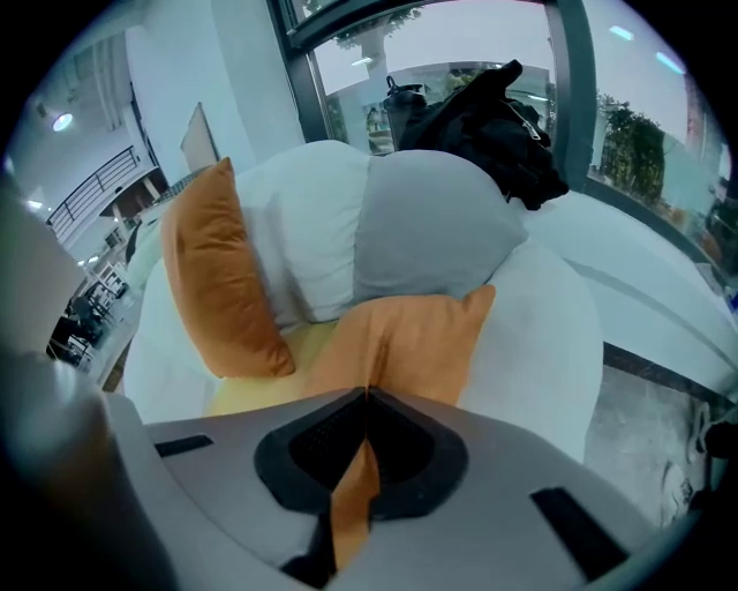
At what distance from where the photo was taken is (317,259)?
30.0cm

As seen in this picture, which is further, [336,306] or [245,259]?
[336,306]

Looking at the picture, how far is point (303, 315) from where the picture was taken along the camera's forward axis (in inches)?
14.16

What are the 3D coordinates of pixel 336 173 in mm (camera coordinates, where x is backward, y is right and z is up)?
(-259, -58, 219)

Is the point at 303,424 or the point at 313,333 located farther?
the point at 313,333

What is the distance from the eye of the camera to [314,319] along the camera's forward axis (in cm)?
35.6

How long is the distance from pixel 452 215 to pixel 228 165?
1.101 ft

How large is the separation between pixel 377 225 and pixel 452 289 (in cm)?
13.5

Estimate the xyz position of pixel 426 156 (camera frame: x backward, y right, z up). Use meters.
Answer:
(-0.197, 0.079, 0.202)

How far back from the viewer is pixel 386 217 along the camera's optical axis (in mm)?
227

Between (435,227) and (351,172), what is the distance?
7.13 inches

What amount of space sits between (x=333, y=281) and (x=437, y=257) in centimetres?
19.0

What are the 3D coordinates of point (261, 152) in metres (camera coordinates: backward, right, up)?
(-0.444, -0.383, 0.519)

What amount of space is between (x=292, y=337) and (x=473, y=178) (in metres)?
0.421

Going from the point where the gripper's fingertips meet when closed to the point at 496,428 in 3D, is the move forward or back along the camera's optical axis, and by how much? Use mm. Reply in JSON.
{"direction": "back", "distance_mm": 55}

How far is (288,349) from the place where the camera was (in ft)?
1.094

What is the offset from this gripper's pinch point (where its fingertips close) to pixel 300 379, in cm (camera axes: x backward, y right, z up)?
(-17.1, -11.4, -8.6)

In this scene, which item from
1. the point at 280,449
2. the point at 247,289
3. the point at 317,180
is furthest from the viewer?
the point at 317,180

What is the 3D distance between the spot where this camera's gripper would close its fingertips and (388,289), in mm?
155

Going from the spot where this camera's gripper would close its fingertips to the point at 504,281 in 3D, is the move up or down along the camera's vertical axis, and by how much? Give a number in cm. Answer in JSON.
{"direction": "up", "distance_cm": 7.5}

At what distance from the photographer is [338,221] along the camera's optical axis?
0.276 m

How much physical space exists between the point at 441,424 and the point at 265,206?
401 millimetres

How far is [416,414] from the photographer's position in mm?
72

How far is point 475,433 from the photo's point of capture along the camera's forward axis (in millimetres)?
52

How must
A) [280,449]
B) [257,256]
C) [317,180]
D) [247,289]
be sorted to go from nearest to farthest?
1. [280,449]
2. [247,289]
3. [317,180]
4. [257,256]

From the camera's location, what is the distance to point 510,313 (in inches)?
5.46
